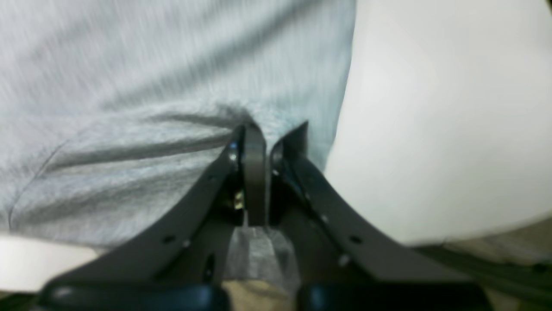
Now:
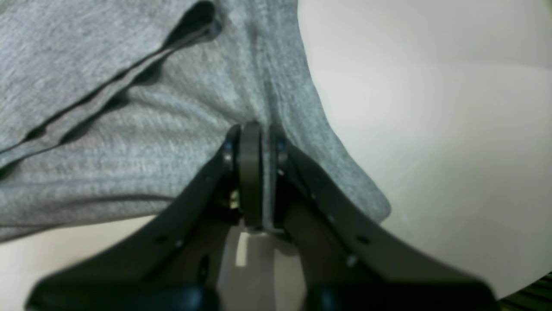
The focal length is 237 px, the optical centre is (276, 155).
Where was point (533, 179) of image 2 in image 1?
[493, 167]
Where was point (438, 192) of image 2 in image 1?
[422, 171]
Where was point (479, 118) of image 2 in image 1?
[452, 123]
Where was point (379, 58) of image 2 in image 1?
[382, 80]
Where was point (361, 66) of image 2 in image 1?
[369, 85]
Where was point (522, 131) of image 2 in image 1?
[485, 133]
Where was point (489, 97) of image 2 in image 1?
[460, 109]
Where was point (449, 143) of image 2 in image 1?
[430, 138]
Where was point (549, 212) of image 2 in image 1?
[506, 192]
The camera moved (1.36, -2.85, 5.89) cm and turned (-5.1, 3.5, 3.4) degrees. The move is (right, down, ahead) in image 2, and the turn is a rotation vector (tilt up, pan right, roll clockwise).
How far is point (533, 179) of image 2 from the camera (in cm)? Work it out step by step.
Match in image 1: (493, 167)
Lens distortion: small
With the camera's turn undone = (493, 167) rotated by (5.1, -3.5, -3.4) degrees = (468, 134)
Parallax in x = 468 - 533 = -65 px
Pixels from centre = 468 - 276 = 192 px
Depth = (focal length × move right - pixels from centre × move ahead) / parallax = (237 × 1.36 - 192 × 5.89) / (-65) = (322.32 - 1130.88) / (-65) = -808.56 / (-65) = 12.4 cm
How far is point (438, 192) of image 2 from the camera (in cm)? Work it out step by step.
Match in image 1: (422, 171)
Lens distortion: small
With the camera's turn undone = (422, 171) rotated by (5.1, -3.5, -3.4) degrees = (403, 142)
Parallax in y = 142 - 192 = -50 px
Pixels from centre = 142 - 155 = -13 px
Depth = (focal length × move down - pixels from centre × move ahead) / parallax = (237 × (-2.85) - (-13) × 5.89) / (-50) = (-675.45 - (-76.57)) / (-50) = -598.88 / (-50) = 12.0 cm
